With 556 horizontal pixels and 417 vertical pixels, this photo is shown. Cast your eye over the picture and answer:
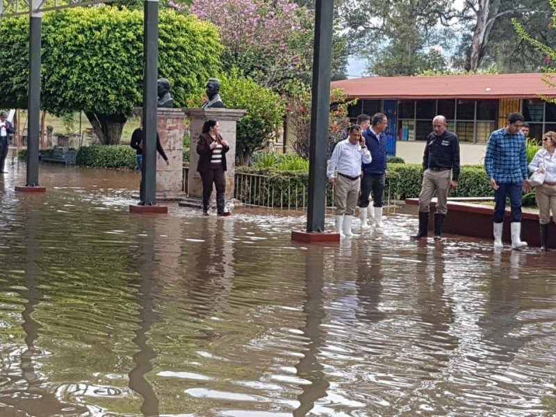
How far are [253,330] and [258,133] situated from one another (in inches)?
536

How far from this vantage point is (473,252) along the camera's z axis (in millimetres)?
12500

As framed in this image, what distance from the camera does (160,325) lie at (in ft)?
23.8

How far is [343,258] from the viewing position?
452 inches

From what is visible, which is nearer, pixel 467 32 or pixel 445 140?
pixel 445 140

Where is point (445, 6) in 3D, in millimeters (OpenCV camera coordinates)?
(8747, -10566, 52688)

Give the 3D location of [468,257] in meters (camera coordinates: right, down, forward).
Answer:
(2.27, 0.58, 11.95)

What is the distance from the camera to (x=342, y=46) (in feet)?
143

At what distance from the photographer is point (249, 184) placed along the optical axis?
19.0m

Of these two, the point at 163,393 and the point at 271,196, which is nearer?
the point at 163,393

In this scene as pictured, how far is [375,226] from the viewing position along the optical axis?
15.4m

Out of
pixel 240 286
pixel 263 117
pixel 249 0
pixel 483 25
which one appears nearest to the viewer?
pixel 240 286

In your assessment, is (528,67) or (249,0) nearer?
(249,0)

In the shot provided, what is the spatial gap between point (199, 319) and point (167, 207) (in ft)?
30.1

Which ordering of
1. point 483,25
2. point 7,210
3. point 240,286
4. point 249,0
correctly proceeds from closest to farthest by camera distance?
point 240,286, point 7,210, point 249,0, point 483,25

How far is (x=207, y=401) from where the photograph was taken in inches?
210

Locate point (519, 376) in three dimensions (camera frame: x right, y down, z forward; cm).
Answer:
(147, 102, 611)

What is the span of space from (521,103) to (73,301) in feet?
79.8

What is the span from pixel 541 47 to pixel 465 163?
14474 mm

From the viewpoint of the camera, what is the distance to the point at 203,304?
321 inches

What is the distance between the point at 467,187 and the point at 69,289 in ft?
47.1

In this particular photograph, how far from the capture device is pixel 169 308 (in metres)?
7.95

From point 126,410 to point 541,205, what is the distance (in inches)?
347
